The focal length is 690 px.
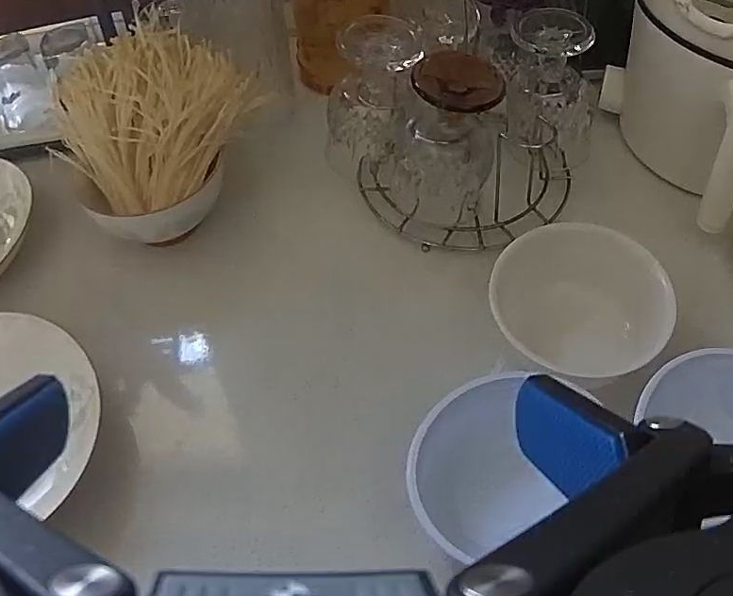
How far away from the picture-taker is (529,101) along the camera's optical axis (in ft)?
1.56

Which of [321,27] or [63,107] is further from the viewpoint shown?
[321,27]

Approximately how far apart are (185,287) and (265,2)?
0.775 feet

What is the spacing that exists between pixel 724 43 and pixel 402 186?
0.27 m

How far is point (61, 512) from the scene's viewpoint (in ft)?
1.28

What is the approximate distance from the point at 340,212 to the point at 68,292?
0.22 metres

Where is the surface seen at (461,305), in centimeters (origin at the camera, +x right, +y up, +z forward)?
(6.6, -0.5, 47.9)

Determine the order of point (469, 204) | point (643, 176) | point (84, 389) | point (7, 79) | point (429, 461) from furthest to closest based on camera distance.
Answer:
point (7, 79) → point (643, 176) → point (469, 204) → point (84, 389) → point (429, 461)

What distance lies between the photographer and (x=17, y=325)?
1.438 ft

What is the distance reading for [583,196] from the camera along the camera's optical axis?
53.7 centimetres

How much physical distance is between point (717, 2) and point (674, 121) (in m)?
0.11

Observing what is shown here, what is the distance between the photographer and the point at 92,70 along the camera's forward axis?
0.48 metres

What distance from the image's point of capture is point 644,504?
0.07 m

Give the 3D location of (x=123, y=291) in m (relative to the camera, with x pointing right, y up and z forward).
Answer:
(-0.181, 0.002, 0.499)

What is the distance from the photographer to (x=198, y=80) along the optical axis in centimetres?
48.5

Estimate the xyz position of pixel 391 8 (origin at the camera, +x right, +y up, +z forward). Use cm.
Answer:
(2.7, 26.6, 60.5)

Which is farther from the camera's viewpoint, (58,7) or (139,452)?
(58,7)

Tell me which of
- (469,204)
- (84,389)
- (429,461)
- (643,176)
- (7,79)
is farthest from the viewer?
(7,79)

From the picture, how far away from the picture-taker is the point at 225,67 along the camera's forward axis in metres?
0.49

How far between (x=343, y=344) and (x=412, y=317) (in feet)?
0.17

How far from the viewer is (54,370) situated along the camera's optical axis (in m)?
0.43

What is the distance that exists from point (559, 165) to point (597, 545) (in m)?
0.52

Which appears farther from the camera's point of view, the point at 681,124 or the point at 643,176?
the point at 643,176
